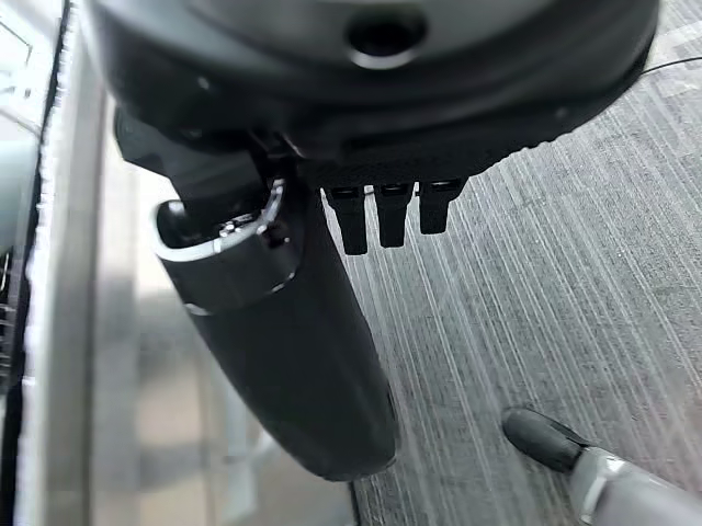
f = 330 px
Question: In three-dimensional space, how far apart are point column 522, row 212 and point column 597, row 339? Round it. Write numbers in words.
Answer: Twenty-eight centimetres

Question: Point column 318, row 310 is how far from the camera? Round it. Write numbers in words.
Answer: Seven centimetres

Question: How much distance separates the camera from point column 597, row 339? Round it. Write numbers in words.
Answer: Fifty-seven centimetres

